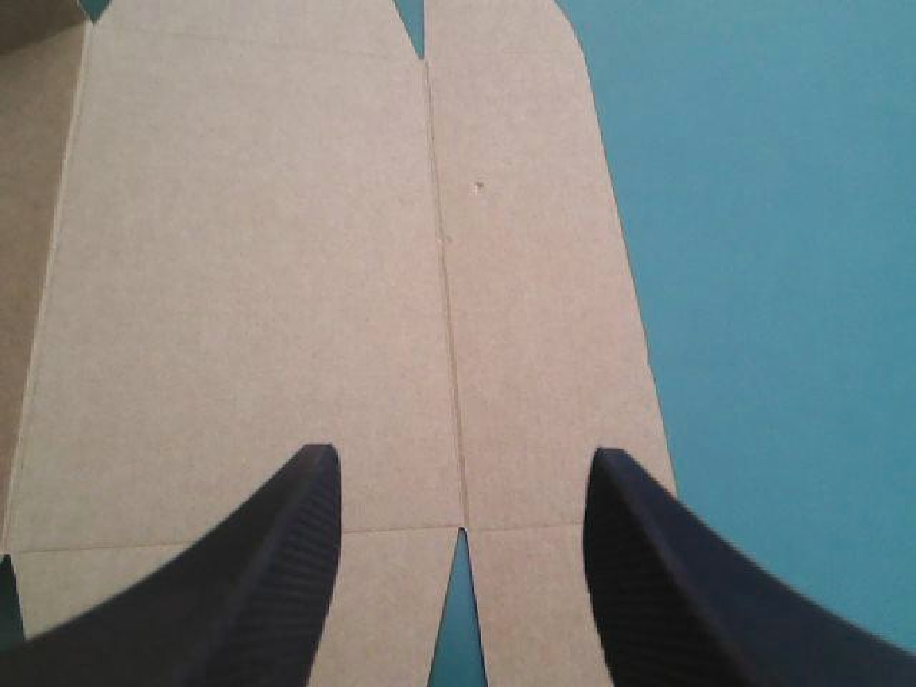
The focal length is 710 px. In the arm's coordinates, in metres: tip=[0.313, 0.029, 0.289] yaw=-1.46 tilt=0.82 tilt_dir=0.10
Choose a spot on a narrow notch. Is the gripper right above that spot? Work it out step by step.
Narrow notch: at (458, 587)
Spot straight below the gripper: (451, 596)
Gap right in the picture: about 0.002 m
Gap up in the picture: about 0.004 m
Picture right, in the arm's axes = (cos(yaw), sin(yaw)) = (cos(-1.46), sin(-1.46)) = (0.111, -0.994)
Picture up, in the arm's axes = (-sin(yaw), cos(yaw)) = (0.994, 0.111)
Move = gap right * picture right + gap up * picture up = 0.002 * (0.111, -0.994) + 0.004 * (0.994, 0.111) = (0.004, -0.002) m
Target = tip + move = (0.313, 0.029) + (0.004, -0.002) = (0.317, 0.027) m
Length of the move = sqrt(0.004^2 + (-0.002)^2) = 0.004 m
Lined up (within 0.02 m)? 0.004 < 0.02, so yes
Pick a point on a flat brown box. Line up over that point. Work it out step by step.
Flat brown box: at (258, 286)
Spot straight below the gripper: (451, 596)
Gap right in the picture: about -0.099 m
Gap up in the picture: about 0.141 m
Picture right, in the arm's axes = (cos(yaw), sin(yaw)) = (cos(-1.46), sin(-1.46)) = (0.111, -0.994)
Picture up, in the arm's axes = (-sin(yaw), cos(yaw)) = (0.994, 0.111)
Move = gap right * picture right + gap up * picture up = -0.099 * (0.111, -0.994) + 0.141 * (0.994, 0.111) = (0.129, 0.114) m
Target = tip + move = (0.313, 0.029) + (0.129, 0.114) = (0.442, 0.143) m
Length of the move = sqrt(0.129^2 + 0.114^2) = 0.172 m
Already lined up (within 0.02 m)? 0.172 >= 0.02, so no
